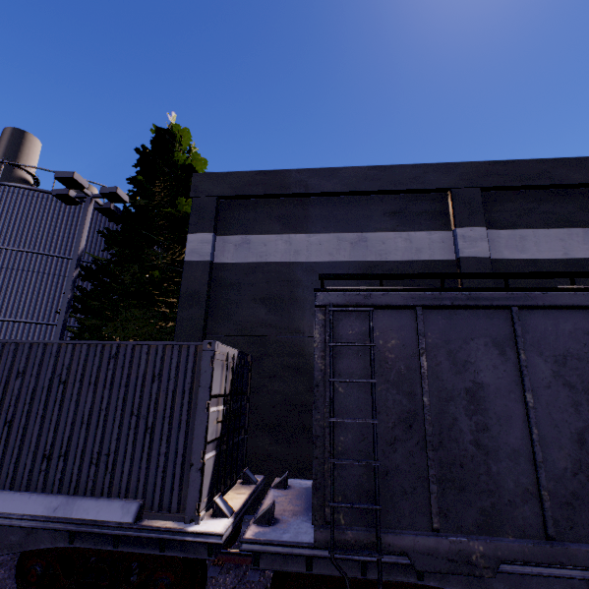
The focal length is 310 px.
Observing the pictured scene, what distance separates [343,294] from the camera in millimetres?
4815

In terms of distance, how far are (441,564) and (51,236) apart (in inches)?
703

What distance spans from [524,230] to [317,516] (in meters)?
10.6

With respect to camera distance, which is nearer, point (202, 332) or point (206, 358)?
point (206, 358)

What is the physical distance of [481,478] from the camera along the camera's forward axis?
13.2 feet

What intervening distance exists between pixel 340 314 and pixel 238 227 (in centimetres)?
746

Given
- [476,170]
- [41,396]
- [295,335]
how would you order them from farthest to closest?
1. [476,170]
2. [295,335]
3. [41,396]

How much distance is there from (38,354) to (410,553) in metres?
6.57

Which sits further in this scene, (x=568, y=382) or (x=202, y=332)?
(x=202, y=332)

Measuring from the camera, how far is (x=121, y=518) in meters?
4.52

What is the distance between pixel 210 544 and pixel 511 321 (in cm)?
531

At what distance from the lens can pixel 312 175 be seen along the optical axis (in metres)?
11.2

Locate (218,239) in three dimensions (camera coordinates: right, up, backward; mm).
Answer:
(-2671, 1941, -11177)

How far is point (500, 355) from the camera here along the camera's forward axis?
440cm

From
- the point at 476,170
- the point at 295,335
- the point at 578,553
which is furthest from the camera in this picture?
the point at 476,170

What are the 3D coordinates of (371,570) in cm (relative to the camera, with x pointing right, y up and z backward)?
(99, -356, -399)

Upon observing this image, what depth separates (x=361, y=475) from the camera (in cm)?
416

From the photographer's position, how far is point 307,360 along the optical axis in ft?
31.8

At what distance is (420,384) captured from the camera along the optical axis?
4401mm

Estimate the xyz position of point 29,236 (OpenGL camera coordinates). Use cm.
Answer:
(-1183, 259, -1422)

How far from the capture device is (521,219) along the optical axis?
1021 cm

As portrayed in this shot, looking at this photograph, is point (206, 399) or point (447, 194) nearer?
point (206, 399)

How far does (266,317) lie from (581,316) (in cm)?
763
